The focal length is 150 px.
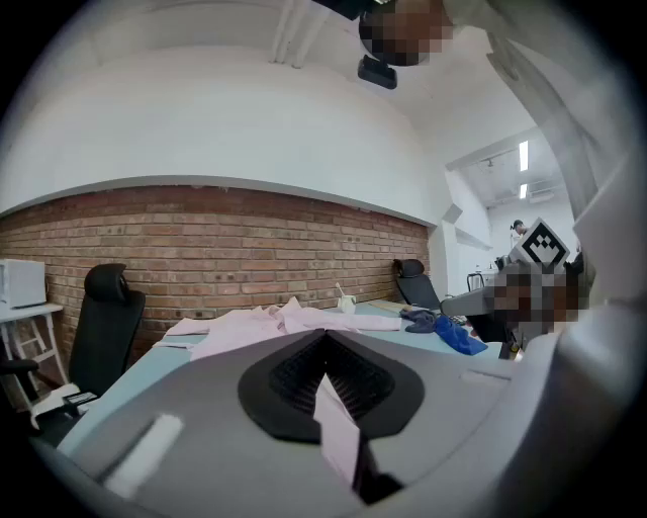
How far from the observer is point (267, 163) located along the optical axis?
67.9cm

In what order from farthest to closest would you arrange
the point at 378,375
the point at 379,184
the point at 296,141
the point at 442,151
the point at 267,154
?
the point at 442,151
the point at 379,184
the point at 296,141
the point at 267,154
the point at 378,375

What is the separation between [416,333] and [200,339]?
30.19 inches

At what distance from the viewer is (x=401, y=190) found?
45.90 inches

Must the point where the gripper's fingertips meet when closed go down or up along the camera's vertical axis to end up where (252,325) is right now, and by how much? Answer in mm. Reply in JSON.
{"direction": "down", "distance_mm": 212}

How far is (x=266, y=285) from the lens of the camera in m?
0.767

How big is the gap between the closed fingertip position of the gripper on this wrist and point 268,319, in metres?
0.577

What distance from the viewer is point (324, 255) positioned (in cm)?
93.7

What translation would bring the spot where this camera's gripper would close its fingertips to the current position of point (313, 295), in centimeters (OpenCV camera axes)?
(-6.0, 17.6, 77.1)

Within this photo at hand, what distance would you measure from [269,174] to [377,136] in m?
1.121

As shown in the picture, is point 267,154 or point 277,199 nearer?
point 267,154

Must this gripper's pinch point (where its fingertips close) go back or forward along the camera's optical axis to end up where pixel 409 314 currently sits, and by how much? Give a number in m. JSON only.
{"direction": "forward", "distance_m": 0.500}

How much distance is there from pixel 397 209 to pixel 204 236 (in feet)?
4.242

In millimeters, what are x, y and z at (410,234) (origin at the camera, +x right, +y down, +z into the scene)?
(882, -228, 1394)

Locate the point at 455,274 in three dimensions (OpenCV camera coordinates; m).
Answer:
(1.538, 0.206, 1.438)

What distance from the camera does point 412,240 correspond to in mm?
1403

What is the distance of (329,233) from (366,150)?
744 millimetres

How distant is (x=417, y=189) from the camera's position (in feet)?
4.291

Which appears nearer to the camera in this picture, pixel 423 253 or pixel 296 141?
pixel 296 141

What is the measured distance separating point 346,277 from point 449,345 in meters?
0.700

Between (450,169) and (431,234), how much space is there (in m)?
0.894

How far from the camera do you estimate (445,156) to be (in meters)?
1.327

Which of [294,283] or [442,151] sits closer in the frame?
[294,283]

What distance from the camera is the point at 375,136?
1.114 metres

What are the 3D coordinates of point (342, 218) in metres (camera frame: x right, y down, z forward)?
(0.134, -0.268, 1.025)

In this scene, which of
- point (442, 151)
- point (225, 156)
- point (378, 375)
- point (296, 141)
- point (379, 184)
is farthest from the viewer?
point (442, 151)

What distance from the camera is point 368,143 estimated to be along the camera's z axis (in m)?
1.047
